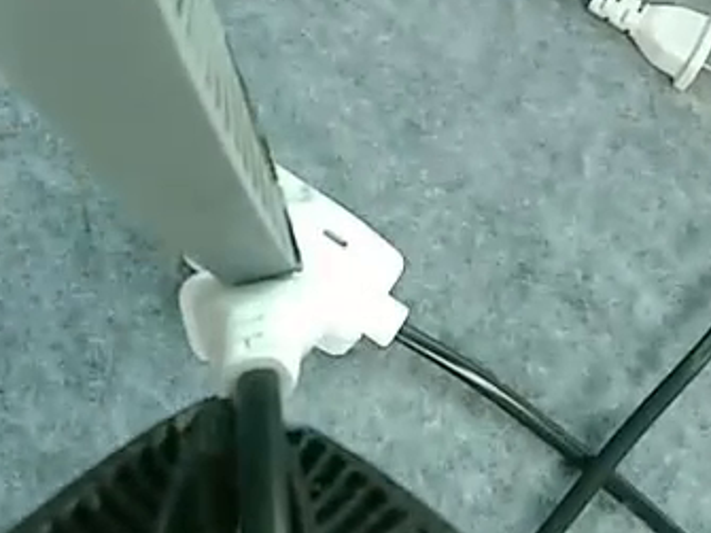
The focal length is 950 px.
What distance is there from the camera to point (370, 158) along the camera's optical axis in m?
0.261

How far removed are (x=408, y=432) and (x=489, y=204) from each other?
2.66 inches

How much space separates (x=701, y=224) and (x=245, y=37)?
13.9 centimetres

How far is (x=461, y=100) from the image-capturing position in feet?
0.898

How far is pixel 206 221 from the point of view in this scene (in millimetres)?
125

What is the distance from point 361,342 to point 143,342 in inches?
2.14

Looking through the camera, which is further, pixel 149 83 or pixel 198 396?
pixel 198 396

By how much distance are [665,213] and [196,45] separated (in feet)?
0.657

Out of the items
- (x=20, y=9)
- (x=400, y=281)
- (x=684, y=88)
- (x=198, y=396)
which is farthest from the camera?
(x=684, y=88)

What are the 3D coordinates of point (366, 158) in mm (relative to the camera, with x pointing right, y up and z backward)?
(3, 30, -261)

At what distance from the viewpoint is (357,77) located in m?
0.270

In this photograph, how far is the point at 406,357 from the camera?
243 millimetres

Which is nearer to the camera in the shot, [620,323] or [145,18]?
[145,18]

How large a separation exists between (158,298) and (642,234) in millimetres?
134

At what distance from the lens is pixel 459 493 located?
23.3 centimetres

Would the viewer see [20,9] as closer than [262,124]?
Yes

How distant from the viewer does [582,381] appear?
24.9cm

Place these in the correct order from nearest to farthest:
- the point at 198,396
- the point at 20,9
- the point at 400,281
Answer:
1. the point at 20,9
2. the point at 198,396
3. the point at 400,281

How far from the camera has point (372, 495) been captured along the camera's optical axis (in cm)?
10.8

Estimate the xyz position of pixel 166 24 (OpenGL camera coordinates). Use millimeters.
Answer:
(-19, 24, -94)

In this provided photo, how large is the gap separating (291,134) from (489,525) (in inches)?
4.44

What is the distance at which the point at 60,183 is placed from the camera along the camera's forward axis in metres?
0.242

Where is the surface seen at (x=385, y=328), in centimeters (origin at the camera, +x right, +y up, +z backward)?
(0.7, -1.5, -23.3)
